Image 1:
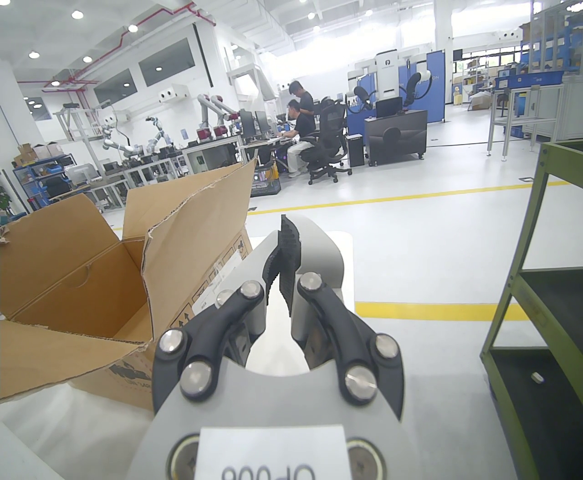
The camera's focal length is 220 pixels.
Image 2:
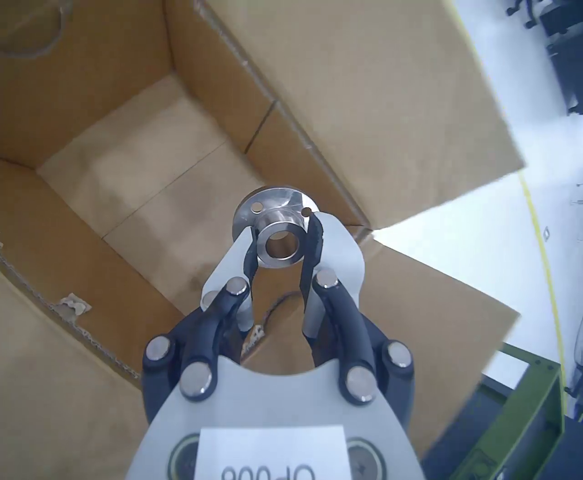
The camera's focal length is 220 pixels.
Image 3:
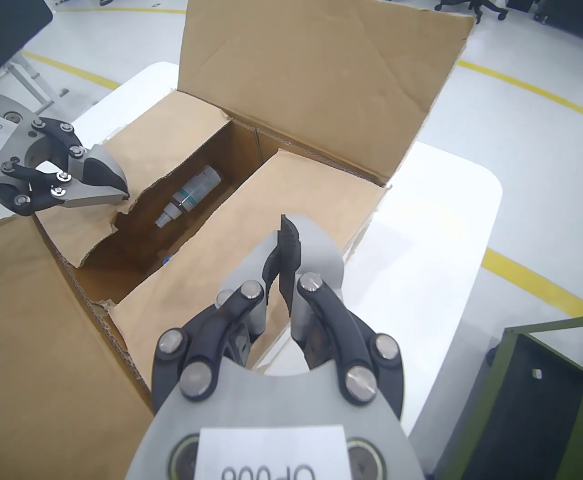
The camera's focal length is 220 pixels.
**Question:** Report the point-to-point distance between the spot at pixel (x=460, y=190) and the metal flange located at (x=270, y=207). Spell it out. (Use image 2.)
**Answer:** Sixteen centimetres.

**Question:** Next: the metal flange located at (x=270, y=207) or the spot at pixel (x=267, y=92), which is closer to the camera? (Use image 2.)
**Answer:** The metal flange located at (x=270, y=207).

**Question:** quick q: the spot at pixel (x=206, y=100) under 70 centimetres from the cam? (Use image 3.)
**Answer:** Yep.

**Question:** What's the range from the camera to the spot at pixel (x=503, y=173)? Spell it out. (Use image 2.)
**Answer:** Fifteen centimetres.

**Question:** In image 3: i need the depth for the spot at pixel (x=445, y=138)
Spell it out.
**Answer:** One hundred seventeen centimetres.

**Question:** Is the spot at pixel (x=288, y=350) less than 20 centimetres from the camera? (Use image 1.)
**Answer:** Nope.

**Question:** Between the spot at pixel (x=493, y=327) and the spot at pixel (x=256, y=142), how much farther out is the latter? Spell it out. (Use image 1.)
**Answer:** Two hundred fifty-eight centimetres.

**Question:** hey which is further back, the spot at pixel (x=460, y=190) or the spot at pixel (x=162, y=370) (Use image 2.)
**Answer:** The spot at pixel (x=460, y=190).

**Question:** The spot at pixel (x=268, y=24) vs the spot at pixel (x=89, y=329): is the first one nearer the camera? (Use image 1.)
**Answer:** Nope.

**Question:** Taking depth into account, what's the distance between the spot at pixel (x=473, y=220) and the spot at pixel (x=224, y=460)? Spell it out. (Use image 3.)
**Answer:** Forty-two centimetres.

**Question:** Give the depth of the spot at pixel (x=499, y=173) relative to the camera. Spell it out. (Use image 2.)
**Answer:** Fifteen centimetres.

